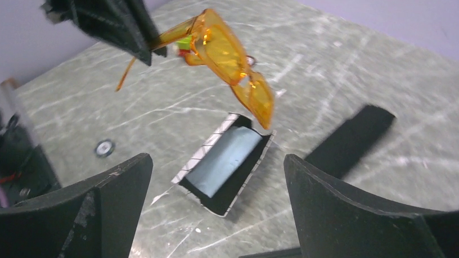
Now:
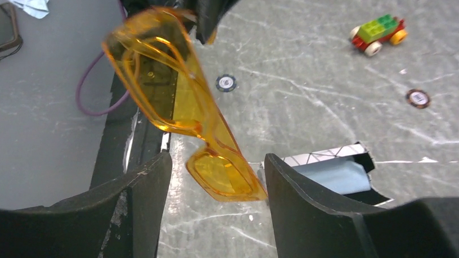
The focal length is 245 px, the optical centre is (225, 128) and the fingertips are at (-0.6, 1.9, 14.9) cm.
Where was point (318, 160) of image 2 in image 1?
[212, 145]
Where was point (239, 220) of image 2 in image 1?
[190, 241]
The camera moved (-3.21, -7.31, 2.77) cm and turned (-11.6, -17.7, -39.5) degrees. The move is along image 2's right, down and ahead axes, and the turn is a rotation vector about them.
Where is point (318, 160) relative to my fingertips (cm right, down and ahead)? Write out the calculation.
Same point in image 1: (212, 145)
Lens distortion: small
Without the rotation = (212, 145) rotated by (11.6, 17.7, 39.5) degrees = (292, 112)
Parallax in y = 112 - 160 = -48 px
Pixels from centre = 112 - 128 = -16 px
Depth = (focal length · move down - pixels from centre · move ahead) / parallax = (245 · (-7.31) - (-16) · 2.77) / (-48) = (-1790.95 - (-44.32)) / (-48) = -1746.63 / (-48) = 36.4 cm
Right of the camera = (x - centre x) · depth / focal length = (318 - 225) · 36.4 / 245 = 13.8 cm
Down from the camera = (y - centre y) · depth / focal length = (160 - 128) · 36.4 / 245 = 4.8 cm
From the fingertips = (right, down, depth) - fingertips = (13.8, 4.8, 36.4) - (-0.6, 1.9, 14.9) = (14.4, 2.9, 21.5) cm
Would the fingertips close on that exact spot? no
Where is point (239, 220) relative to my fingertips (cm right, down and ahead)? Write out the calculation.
Same point in image 1: (190, 241)
Lens distortion: small
Without the rotation = (190, 241) rotated by (11.6, 17.7, 39.5) degrees = (218, 167)
Parallax in y = 167 - 220 = -53 px
Pixels from centre = 167 - 128 = 39 px
Depth = (focal length · move down - pixels from centre · move ahead) / parallax = (245 · (-7.31) - 39 · 2.77) / (-53) = (-1790.95 - 108.03) / (-53) = -1898.98 / (-53) = 35.8 cm
Right of the camera = (x - centre x) · depth / focal length = (239 - 225) · 35.8 / 245 = 2.0 cm
Down from the camera = (y - centre y) · depth / focal length = (220 - 128) · 35.8 / 245 = 13.4 cm
From the fingertips = (right, down, depth) - fingertips = (2.0, 13.4, 35.8) - (-0.6, 1.9, 14.9) = (2.6, 11.5, 20.9) cm
Would the fingertips close on that exact spot? no
